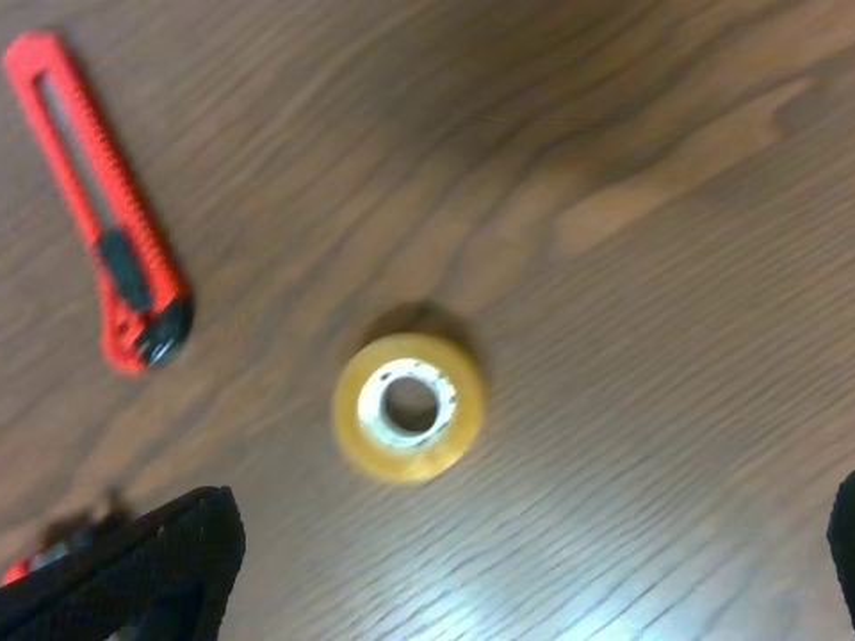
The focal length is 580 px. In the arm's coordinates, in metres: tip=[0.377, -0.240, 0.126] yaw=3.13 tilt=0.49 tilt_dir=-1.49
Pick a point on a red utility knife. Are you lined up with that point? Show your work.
Red utility knife: pixel (146, 303)
Going straight down, the gripper lands at: (531, 426)
Error right in the picture: about -0.155 m
Error up in the picture: about 0.047 m
Picture right, in the arm's axes = (cos(yaw), sin(yaw)) = (cos(3.13), sin(3.13)) = (-1.000, 0.012)
Picture up, in the arm's axes = (-sin(yaw), cos(yaw)) = (-0.012, -1.000)
Move = error right * picture right + error up * picture up = -0.155 * (-1.000, 0.012) + 0.047 * (-0.012, -1.000) = (0.154, -0.049) m
Target = tip + move = (0.377, -0.240) + (0.154, -0.049) = (0.531, -0.289) m
Distance to move = sqrt(0.154^2 + (-0.049)^2) = 0.162 m
Lined up (within 0.02 m)? 0.162 >= 0.02, so no
